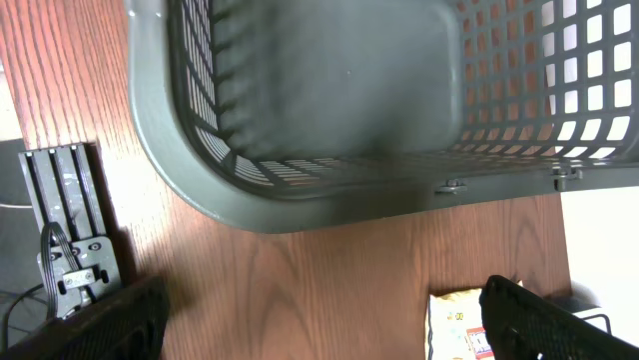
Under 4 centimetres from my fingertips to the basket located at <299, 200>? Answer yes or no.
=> no
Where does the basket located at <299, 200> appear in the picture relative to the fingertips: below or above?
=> above
